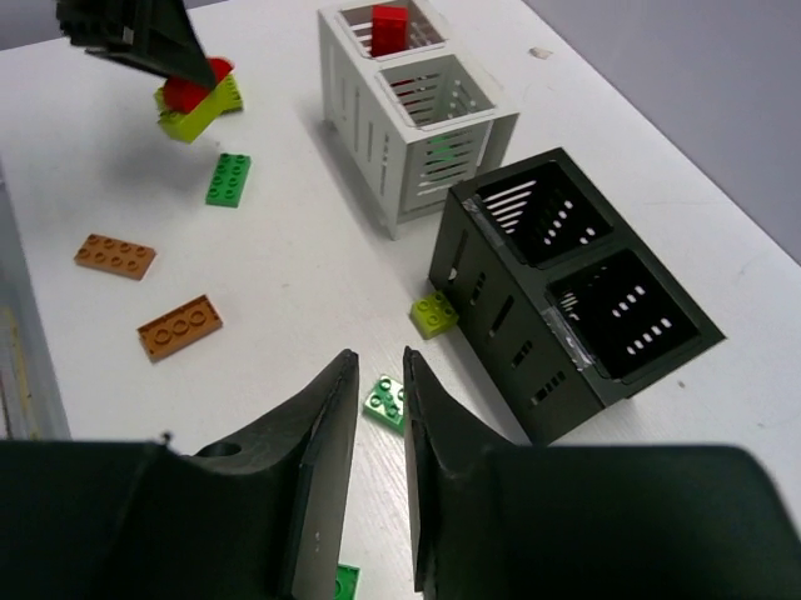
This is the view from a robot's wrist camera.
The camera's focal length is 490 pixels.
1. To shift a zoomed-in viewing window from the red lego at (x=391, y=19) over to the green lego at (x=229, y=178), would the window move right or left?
Left.
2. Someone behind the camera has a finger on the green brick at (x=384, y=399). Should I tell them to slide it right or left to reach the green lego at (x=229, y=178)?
Left.
